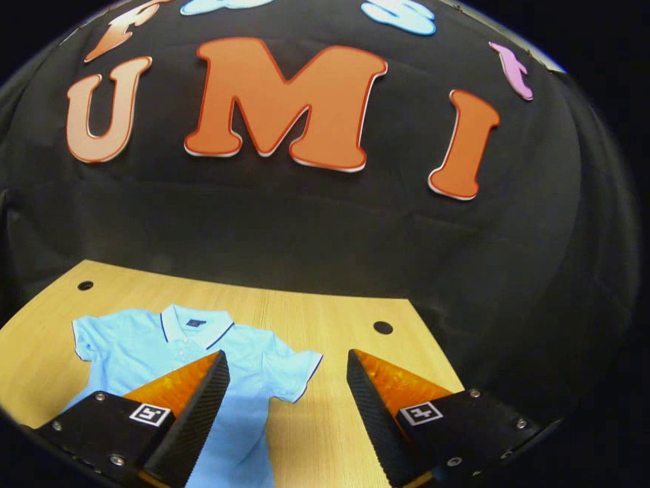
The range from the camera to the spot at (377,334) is 51.9 cm.
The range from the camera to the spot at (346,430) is 26.2 cm.
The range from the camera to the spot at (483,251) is 58.4 cm.
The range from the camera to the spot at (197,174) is 41.2 cm.
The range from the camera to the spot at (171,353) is 32.8 cm.
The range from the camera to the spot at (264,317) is 51.1 cm.
